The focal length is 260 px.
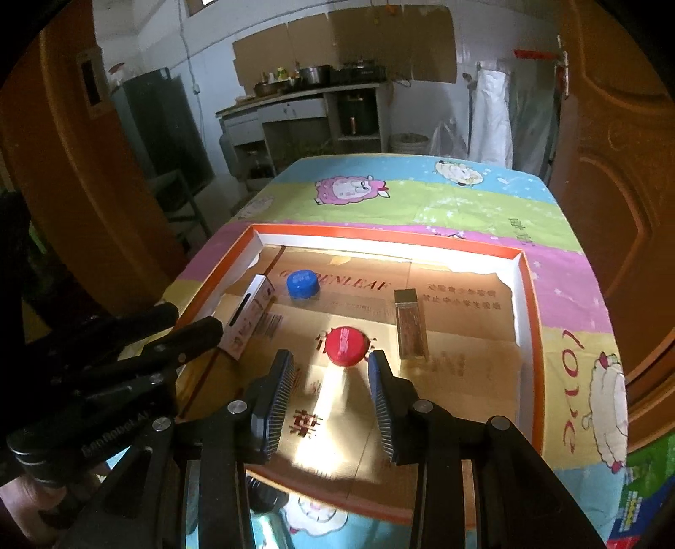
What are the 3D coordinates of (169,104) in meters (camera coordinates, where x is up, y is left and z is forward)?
(1.843, 1.632, 1.716)

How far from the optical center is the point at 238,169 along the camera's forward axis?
1956 millimetres

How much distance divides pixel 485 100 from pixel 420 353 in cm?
135.3

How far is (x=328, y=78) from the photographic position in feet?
4.148

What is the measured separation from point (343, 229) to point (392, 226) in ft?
0.246

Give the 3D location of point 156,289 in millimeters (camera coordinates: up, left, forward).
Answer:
(0, 233, 287)

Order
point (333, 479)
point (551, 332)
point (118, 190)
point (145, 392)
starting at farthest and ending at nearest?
point (118, 190)
point (551, 332)
point (333, 479)
point (145, 392)

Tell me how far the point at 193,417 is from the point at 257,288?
0.417ft

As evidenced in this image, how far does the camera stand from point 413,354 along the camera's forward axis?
0.539 ft

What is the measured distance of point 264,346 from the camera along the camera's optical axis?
0.687ft

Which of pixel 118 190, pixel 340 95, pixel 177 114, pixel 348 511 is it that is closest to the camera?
pixel 348 511

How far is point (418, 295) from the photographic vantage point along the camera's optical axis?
0.221m

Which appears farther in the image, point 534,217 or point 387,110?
point 387,110

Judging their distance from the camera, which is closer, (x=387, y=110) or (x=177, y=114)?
(x=387, y=110)

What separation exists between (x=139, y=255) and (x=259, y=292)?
185 mm

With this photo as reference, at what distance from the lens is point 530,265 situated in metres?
0.226

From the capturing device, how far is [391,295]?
22.6 centimetres

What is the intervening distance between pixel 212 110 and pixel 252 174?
3.179 ft

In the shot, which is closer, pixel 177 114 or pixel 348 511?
pixel 348 511

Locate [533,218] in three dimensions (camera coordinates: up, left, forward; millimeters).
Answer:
(101, -286, 280)

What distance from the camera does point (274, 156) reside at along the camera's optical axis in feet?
5.693

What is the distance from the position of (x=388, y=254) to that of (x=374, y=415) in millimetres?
159

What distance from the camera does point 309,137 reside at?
1.663 metres
